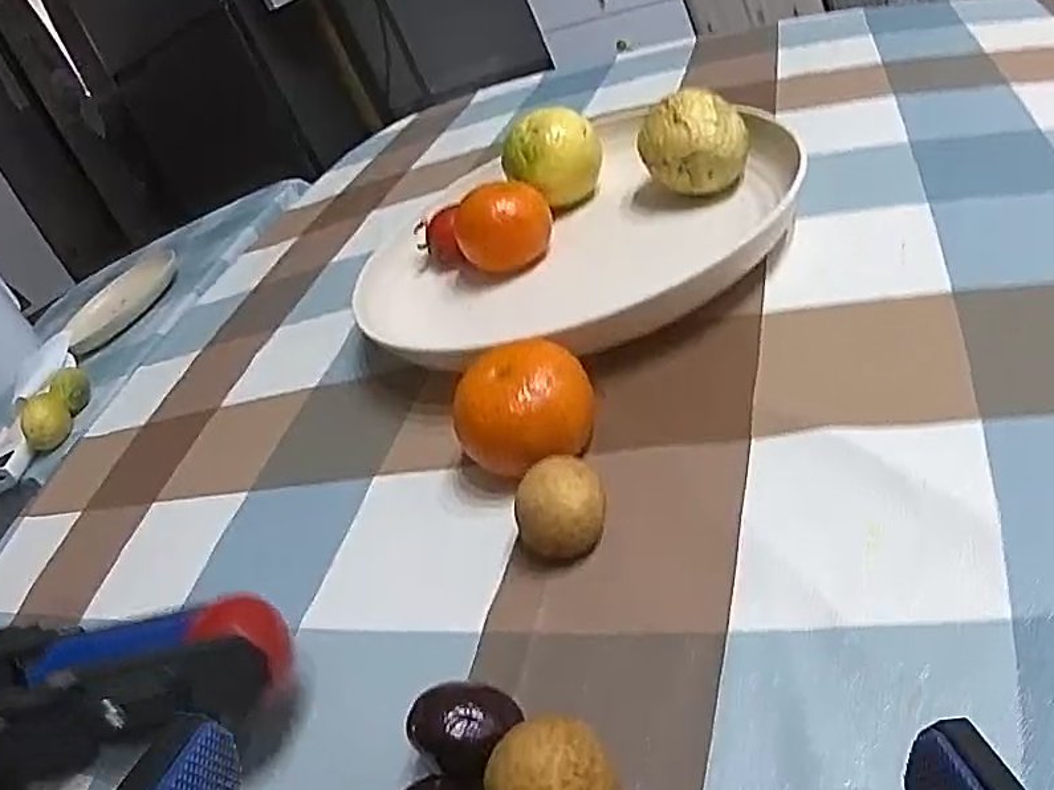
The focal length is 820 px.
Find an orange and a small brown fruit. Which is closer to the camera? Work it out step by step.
Orange: pixel (523, 403), depth ≈ 22.6 cm
Small brown fruit: pixel (560, 504), depth ≈ 20.5 cm
Comparison: 20.5 < 22.6
Closer: small brown fruit
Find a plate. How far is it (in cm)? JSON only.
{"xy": [634, 259], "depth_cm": 31.3}
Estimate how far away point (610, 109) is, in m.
0.475
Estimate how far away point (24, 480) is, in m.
0.669
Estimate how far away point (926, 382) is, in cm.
21.4
